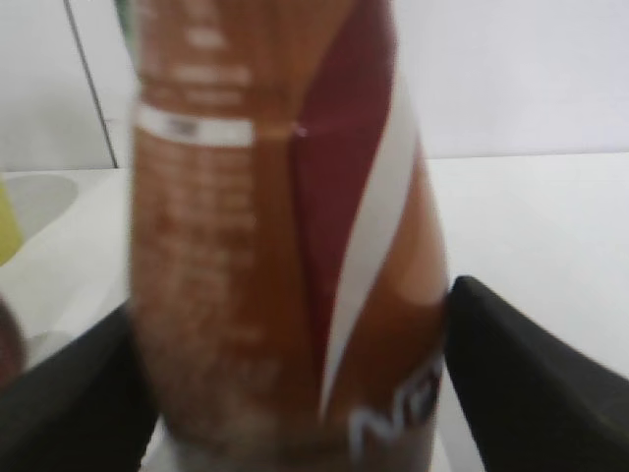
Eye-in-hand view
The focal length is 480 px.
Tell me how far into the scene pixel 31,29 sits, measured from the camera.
Approximately 357 millimeters
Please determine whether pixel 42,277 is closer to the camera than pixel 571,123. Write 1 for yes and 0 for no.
1
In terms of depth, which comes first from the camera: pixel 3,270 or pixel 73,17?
Pixel 3,270
